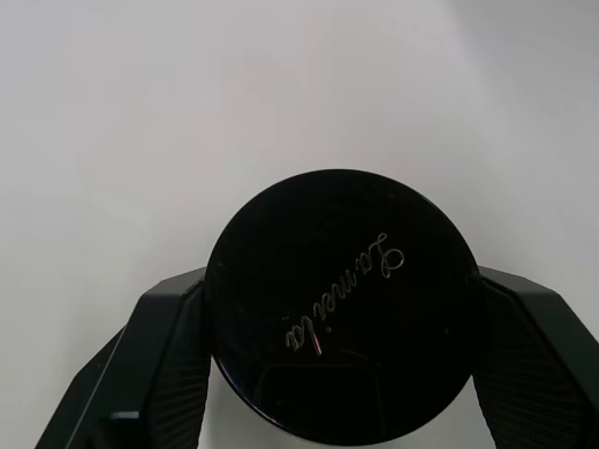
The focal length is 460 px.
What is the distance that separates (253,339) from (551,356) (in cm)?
4.4

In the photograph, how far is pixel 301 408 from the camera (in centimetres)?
7.3

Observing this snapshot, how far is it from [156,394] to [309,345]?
0.027 m

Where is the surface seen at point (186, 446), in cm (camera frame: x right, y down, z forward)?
(-1.7, 3.3, 6.7)

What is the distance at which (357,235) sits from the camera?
0.258 ft

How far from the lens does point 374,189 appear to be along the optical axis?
3.14 inches

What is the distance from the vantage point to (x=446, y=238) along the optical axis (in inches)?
3.08

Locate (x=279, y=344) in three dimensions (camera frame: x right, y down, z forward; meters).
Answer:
(-0.003, 0.020, 0.075)

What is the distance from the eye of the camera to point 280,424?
7.3cm

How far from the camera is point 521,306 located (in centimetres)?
6.8

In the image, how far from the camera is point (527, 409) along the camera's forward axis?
0.065 m

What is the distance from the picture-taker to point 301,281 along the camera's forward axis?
0.254ft

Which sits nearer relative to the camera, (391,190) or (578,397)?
(578,397)

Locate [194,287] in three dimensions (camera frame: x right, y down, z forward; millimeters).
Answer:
(-18, 11, 77)

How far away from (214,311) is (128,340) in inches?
0.66

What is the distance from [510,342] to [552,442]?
0.014m

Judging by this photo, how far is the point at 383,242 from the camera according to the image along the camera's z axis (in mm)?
78

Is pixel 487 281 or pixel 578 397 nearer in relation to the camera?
pixel 578 397

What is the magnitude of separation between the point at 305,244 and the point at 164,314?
1.03 inches
